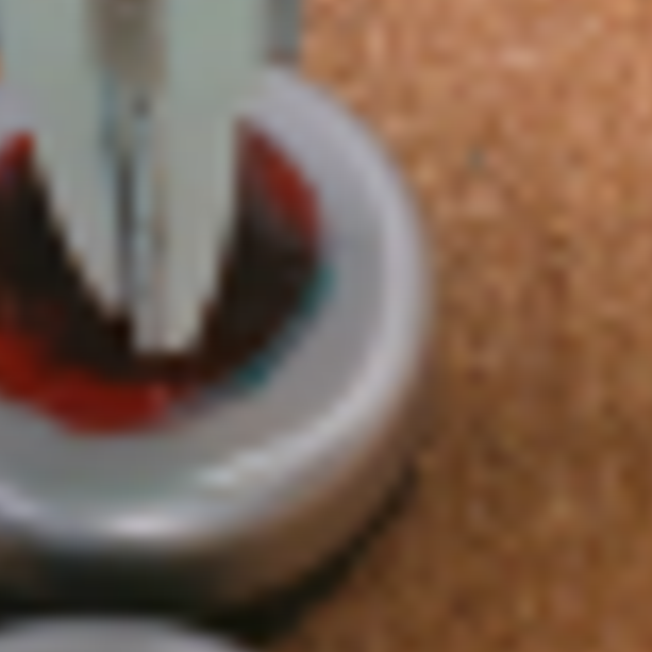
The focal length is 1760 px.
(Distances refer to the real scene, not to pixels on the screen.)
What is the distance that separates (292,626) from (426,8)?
0.099m

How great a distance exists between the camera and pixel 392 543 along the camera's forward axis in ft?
0.716

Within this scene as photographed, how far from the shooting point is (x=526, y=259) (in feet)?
0.785

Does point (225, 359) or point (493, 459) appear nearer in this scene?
point (225, 359)

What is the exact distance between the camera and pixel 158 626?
17.5cm

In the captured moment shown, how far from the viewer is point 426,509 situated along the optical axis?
22.0 centimetres

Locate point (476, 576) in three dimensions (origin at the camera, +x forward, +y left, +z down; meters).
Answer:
(0.216, -0.018, 0.030)

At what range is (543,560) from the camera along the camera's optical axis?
217 millimetres

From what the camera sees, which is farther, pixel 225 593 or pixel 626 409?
pixel 626 409

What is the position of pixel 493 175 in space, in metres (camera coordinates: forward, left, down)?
(0.246, -0.023, -0.021)

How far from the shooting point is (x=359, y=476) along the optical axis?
192mm

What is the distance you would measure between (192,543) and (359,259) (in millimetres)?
37

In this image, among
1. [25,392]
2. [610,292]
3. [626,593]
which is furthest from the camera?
[610,292]

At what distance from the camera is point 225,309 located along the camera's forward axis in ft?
0.623

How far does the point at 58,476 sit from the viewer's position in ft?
0.600

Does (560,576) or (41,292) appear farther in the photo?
(560,576)

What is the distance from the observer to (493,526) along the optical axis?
21.9 centimetres

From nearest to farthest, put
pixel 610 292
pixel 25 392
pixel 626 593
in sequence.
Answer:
pixel 25 392
pixel 626 593
pixel 610 292

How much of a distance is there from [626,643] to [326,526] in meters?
0.043

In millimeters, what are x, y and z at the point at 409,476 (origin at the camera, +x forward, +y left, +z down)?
(223, -10, 19)

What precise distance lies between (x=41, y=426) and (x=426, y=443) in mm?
59

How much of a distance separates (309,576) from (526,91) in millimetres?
81
